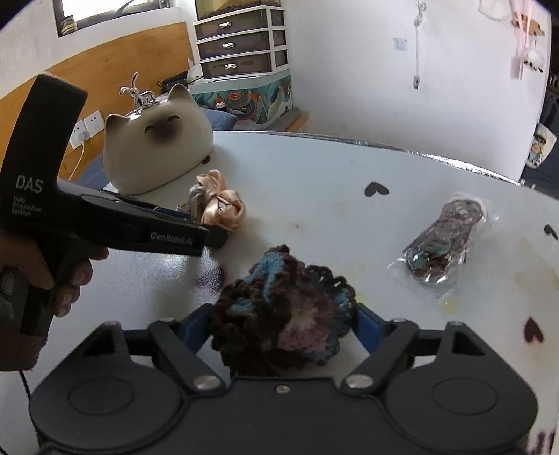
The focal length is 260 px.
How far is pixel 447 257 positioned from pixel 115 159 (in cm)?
40.3

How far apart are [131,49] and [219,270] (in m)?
1.169

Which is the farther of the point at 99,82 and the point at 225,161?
the point at 99,82

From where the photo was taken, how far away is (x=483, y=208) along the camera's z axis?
217 millimetres

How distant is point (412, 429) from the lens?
0.123 ft

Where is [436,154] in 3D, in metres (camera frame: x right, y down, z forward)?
(0.693, -0.405, 0.997)

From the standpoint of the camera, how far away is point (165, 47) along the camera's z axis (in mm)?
887

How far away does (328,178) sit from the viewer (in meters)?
0.301

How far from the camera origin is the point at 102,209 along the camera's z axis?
0.342 feet

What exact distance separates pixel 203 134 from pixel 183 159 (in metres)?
0.049

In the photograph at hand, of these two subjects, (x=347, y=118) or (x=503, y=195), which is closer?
(x=503, y=195)

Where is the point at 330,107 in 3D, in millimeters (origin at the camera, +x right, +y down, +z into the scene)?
(208, -619, 1070)

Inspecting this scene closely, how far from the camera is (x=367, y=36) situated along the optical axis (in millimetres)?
758

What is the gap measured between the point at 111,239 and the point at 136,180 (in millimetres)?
244

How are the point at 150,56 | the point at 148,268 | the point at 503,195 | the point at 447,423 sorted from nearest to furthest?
the point at 447,423 < the point at 148,268 < the point at 503,195 < the point at 150,56

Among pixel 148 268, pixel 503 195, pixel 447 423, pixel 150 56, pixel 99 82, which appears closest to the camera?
pixel 447 423

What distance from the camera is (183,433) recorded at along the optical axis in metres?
0.039

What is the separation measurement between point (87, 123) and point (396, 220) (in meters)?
1.067

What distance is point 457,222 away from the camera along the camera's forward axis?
209 mm

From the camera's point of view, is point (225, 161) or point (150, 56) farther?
point (150, 56)

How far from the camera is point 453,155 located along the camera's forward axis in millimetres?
956

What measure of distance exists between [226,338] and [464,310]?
18.1 cm

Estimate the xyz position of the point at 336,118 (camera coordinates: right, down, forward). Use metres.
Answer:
(0.240, -0.579, 1.097)
